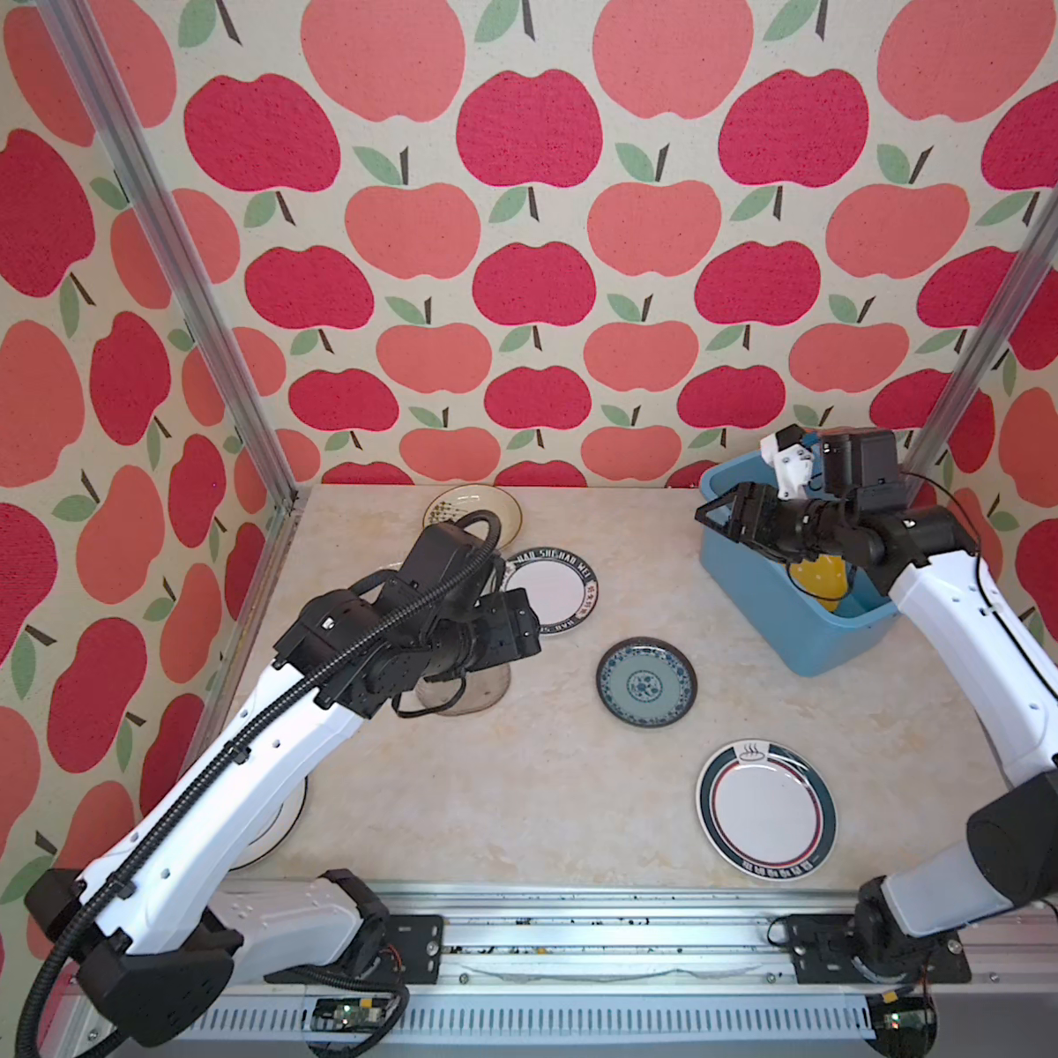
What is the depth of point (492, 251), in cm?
93.7
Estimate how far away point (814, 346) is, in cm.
104.7
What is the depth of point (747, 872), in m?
0.80
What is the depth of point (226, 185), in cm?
86.0
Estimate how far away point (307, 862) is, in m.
0.82
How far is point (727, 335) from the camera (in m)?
1.04
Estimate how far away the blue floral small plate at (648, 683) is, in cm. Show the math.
True size: about 14.6 cm
Edges: (648, 637), (648, 729)
Size in the image = 729 - 637 = 92 px
Focal length: about 650 px
Depth = focal length * true size / size in the image = 650 * 14.6 / 92 = 103.2 cm
